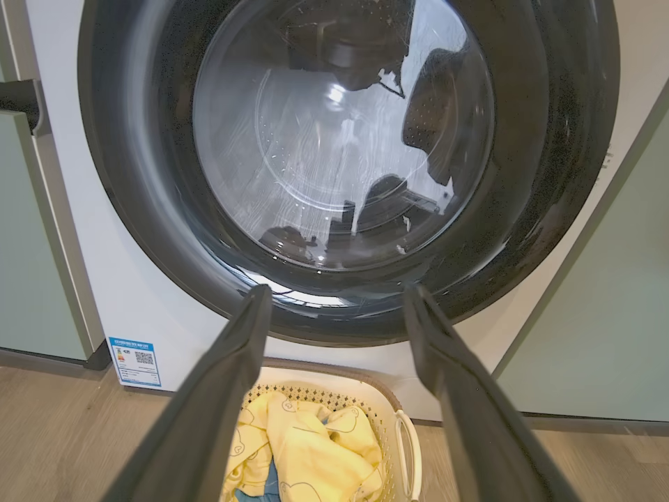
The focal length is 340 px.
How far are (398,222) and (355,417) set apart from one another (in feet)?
0.98

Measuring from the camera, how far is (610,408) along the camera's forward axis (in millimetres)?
582

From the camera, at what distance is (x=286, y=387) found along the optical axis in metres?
0.52

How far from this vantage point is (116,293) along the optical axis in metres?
0.45

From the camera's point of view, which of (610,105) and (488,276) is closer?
(610,105)

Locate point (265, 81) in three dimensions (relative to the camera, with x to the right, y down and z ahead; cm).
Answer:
(-6.6, -16.1, 31.8)

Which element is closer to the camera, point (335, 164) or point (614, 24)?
point (614, 24)

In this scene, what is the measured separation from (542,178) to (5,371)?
0.88 meters

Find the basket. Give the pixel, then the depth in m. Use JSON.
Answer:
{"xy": [407, 446], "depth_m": 0.430}

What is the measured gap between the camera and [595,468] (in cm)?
59.1

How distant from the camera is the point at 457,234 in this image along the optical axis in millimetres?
363

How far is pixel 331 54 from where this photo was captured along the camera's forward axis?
1.004 feet

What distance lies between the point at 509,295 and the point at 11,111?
0.59 meters

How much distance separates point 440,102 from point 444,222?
121 millimetres

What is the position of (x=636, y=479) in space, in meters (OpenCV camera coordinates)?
(0.543, 0.412, 0.581)

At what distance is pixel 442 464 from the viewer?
0.56 meters

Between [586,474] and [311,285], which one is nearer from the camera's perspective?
[311,285]

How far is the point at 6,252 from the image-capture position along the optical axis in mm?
411
